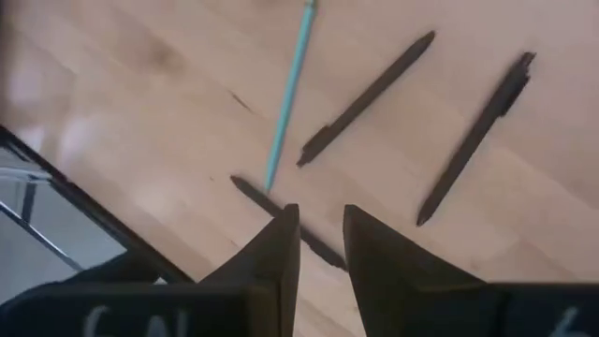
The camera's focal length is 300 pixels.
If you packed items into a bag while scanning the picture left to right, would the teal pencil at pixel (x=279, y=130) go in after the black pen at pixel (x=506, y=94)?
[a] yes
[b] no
b

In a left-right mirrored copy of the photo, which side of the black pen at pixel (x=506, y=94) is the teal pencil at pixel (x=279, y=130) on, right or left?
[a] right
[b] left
a

